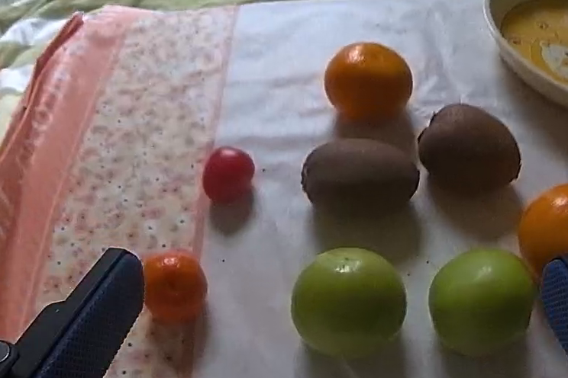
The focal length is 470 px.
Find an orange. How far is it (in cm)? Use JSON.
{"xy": [369, 81], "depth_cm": 29.1}
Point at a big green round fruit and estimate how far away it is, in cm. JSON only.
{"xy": [348, 299], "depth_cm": 18.5}
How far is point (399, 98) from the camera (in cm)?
29.9
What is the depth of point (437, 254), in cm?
25.0
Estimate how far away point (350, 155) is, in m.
0.257
